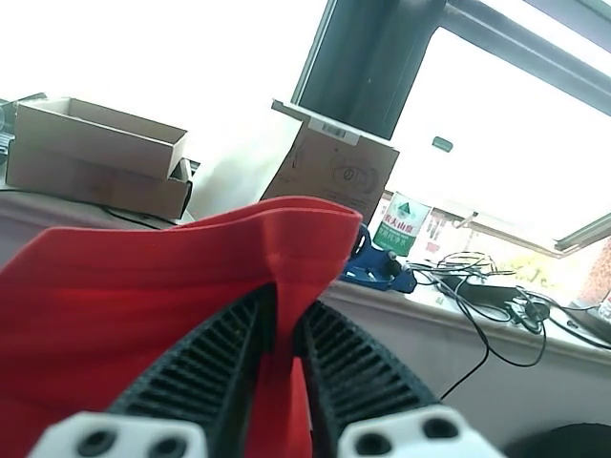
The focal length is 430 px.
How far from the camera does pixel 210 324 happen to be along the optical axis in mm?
109

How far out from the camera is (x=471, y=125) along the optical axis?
3.100 ft

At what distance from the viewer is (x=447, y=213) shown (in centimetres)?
104.7

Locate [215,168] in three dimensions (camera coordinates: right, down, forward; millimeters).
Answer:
(-137, -83, 583)

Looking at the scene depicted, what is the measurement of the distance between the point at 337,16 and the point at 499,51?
1.129 ft

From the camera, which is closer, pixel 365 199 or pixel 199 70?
pixel 365 199

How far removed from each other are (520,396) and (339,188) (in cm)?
47.8

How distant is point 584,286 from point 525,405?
0.538 m

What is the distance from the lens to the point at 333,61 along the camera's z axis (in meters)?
0.742

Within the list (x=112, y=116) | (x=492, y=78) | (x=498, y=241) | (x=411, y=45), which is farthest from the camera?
(x=498, y=241)

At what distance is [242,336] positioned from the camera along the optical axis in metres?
0.107

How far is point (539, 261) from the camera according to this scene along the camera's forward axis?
1.166 meters

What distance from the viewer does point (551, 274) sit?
46.64 inches

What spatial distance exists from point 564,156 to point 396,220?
597mm

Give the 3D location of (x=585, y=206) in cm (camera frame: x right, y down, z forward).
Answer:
(67.8, -5.8, 108.9)

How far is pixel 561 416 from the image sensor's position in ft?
2.529

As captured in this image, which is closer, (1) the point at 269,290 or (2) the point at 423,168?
(1) the point at 269,290

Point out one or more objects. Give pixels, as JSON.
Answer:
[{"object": "shirt", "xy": [143, 286]}]
